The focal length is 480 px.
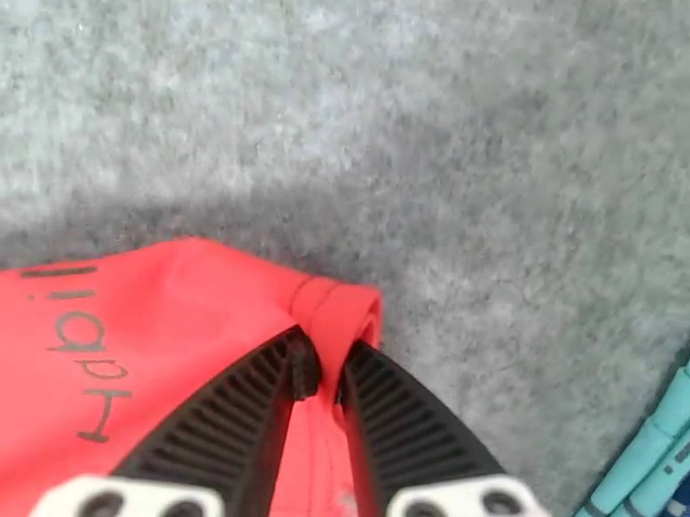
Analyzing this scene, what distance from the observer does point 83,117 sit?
0.141m

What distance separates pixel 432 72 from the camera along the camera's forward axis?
13.8 centimetres

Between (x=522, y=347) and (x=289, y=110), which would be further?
(x=522, y=347)

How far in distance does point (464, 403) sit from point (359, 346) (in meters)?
0.064

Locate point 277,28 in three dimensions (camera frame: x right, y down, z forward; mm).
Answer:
(-21, -64, 134)

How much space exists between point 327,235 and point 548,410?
0.099 metres

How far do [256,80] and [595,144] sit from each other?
0.330 ft

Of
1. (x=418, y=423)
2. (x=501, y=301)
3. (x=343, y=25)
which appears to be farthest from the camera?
(x=501, y=301)

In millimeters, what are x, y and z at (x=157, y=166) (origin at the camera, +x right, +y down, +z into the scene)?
(-59, -28, 145)

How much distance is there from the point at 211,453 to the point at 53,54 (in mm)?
121

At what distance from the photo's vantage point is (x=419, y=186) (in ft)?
0.483

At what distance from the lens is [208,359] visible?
14.1 cm

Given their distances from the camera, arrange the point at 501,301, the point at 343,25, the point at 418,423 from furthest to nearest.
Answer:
1. the point at 501,301
2. the point at 343,25
3. the point at 418,423

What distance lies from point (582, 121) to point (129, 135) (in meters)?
0.132

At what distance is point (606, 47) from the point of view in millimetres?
136

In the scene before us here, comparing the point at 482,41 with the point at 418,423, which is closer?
the point at 418,423

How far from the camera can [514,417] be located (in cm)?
17.0

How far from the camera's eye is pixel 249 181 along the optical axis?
0.147 metres

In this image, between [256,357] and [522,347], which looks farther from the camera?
[522,347]

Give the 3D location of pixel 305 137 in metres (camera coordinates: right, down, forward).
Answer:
(-0.015, -0.036, 0.143)

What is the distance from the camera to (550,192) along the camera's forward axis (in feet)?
0.484

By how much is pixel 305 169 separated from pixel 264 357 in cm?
5.9

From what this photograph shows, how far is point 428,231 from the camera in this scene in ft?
0.496
